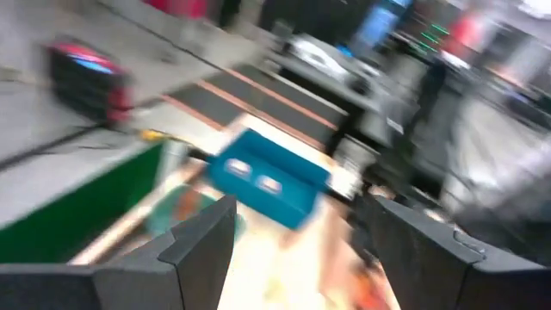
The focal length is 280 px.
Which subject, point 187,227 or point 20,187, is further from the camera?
point 20,187

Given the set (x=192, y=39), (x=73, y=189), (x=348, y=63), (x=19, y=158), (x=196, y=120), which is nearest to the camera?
(x=73, y=189)

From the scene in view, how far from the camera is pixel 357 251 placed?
1.683 ft

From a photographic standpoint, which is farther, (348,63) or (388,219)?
(348,63)

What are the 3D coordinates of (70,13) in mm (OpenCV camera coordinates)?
(-2220, -1542, 2948)

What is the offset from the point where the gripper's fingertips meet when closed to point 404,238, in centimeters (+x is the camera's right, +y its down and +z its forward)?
(2.7, 0.5, -2.9)

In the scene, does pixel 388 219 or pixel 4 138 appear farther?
pixel 4 138

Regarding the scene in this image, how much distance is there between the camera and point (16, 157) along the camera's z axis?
4.796ft

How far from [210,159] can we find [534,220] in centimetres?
72.2

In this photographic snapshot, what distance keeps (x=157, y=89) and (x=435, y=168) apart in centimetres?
245.5

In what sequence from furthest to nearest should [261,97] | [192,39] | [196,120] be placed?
1. [192,39]
2. [261,97]
3. [196,120]

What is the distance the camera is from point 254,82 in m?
3.304

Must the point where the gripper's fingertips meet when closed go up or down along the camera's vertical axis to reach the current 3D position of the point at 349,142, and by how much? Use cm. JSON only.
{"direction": "up", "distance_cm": 7.5}

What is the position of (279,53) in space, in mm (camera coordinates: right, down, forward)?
(5, -395, 1060)

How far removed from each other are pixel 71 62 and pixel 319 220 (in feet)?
5.970

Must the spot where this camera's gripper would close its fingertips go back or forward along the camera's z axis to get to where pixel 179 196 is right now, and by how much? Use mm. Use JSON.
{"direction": "forward", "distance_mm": 373}

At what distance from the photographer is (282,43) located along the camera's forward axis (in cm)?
107.6

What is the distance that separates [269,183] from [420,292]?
0.539 m

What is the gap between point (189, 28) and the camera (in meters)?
3.578

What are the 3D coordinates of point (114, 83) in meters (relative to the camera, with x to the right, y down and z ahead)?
(-0.982, -0.442, 1.658)

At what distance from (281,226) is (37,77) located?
92.83 inches

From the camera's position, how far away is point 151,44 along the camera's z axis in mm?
3101

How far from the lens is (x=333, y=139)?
1074 millimetres

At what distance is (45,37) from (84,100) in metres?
1.249

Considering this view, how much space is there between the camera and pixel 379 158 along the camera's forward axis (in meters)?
0.660

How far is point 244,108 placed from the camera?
107.07 inches

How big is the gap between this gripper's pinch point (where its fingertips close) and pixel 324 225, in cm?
57.8
